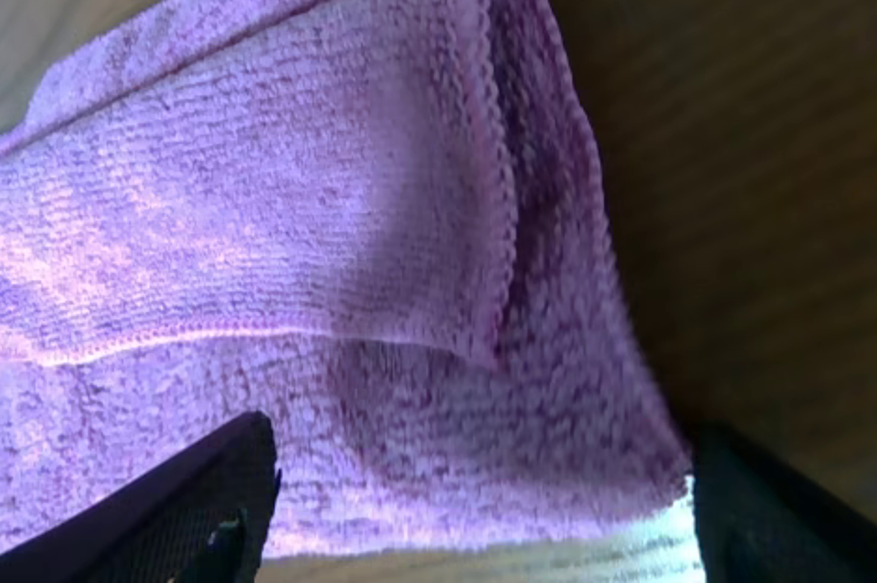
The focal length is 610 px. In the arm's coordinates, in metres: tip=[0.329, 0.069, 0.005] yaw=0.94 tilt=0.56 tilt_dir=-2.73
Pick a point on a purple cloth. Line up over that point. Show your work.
Purple cloth: at (275, 225)
Spot straight below the gripper: (496, 454)
Offset right in the picture ≈ -0.047 m
Offset up in the picture ≈ 0.035 m
Picture right, in the arm's axes = (cos(yaw), sin(yaw)) = (cos(0.94), sin(0.94)) = (0.590, 0.808)
Picture up, in the arm's axes = (-sin(yaw), cos(yaw)) = (-0.808, 0.590)
Move = offset right × picture right + offset up × picture up = -0.047 × (0.590, 0.808) + 0.035 × (-0.808, 0.590) = (-0.056, -0.017) m
New position = tip + move = (0.329, 0.069) + (-0.056, -0.017) = (0.273, 0.052) m
Distance to move = √((-0.056)² + (-0.017)²) = 0.059 m
Lined up before moving (within 0.02 m)? 0.059 ≥ 0.02, so no
